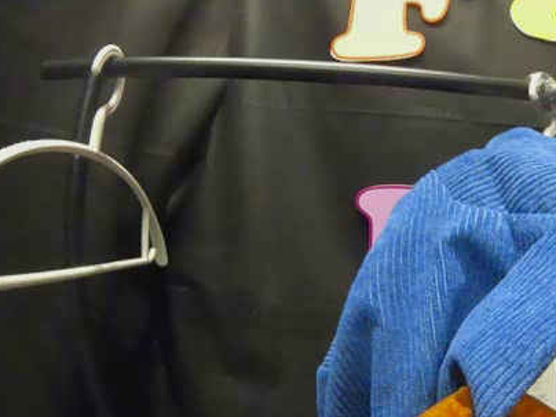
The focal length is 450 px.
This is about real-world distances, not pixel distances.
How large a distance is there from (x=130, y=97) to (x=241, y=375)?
0.498m

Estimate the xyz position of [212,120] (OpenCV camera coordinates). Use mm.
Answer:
(-124, -166, 764)

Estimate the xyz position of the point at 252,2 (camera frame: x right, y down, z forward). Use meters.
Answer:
(-0.093, -0.463, 0.829)

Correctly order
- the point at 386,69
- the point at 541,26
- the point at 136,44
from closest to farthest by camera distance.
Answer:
1. the point at 386,69
2. the point at 136,44
3. the point at 541,26

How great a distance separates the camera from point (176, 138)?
2.210 feet

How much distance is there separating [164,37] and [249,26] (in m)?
0.259

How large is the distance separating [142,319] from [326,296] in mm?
305

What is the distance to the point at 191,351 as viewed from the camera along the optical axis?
2.329ft

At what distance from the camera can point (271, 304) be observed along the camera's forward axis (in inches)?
28.10

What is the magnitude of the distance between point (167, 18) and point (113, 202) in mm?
323

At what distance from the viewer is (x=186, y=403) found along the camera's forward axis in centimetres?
69.8

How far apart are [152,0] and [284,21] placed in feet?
1.069

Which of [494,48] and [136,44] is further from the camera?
[494,48]

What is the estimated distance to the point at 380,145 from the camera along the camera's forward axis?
716 mm

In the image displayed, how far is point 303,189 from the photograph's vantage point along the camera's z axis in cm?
73.7

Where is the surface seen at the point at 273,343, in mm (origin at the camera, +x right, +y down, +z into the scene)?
(-24, 245, 703)

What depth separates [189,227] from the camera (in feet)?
2.431

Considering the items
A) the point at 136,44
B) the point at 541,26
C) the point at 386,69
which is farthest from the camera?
the point at 541,26

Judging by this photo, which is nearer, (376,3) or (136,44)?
(136,44)

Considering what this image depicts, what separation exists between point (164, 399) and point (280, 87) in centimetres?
64.0

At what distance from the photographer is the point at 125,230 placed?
0.549 meters

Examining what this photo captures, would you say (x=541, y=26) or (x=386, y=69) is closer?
(x=386, y=69)

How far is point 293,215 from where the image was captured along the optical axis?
2.407ft
